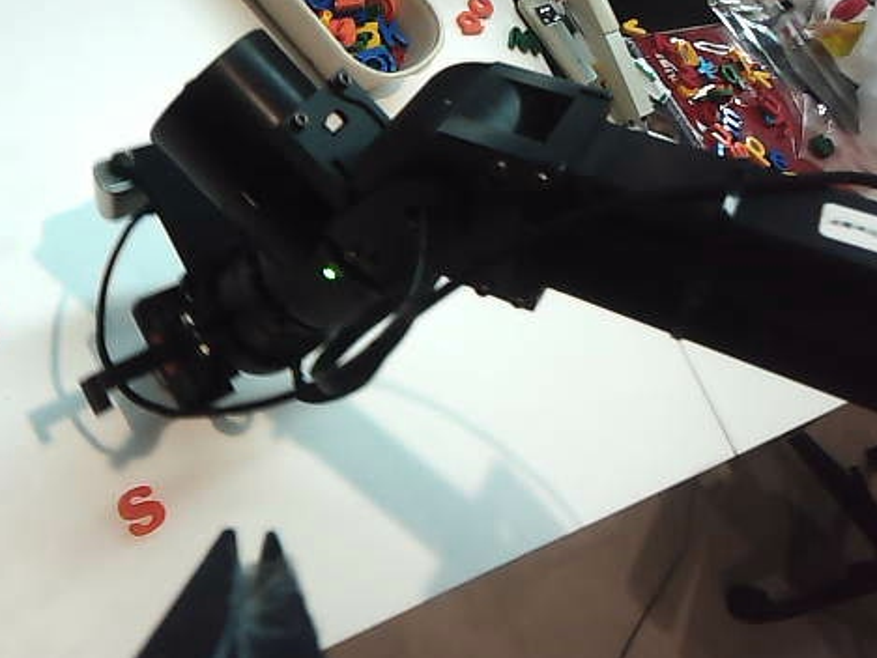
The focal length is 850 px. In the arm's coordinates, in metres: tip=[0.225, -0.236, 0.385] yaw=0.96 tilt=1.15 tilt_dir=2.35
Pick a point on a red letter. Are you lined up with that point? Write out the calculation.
Red letter: pixel (133, 501)
Going straight down, the gripper lands: below the image
Gap right in the image ~ 0.052 m
Gap up in the image ~ 0.109 m
Image right, in the arm's axes = (cos(yaw), sin(yaw)) = (cos(0.96), sin(0.96)) = (0.574, 0.819)
Image up, in the arm's axes = (-sin(yaw), cos(yaw)) = (-0.819, 0.574)
Move = gap right * image right + gap up * image up = 0.052 * (0.574, 0.819) + 0.109 * (-0.819, 0.574) = (-0.059, 0.105) m
Goal = tip + move = (0.225, -0.236) + (-0.059, 0.105) = (0.166, -0.131) m
Distance to move = sqrt((-0.059)**2 + 0.105**2) = 0.120 m
Lined up (within 0.02 m)? 0.120 >= 0.02, so no
